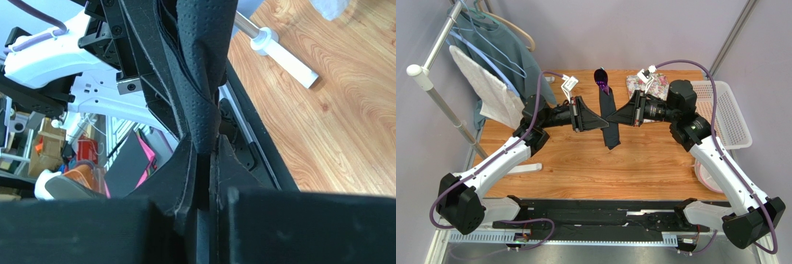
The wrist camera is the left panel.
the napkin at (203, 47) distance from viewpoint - 10.5 cm
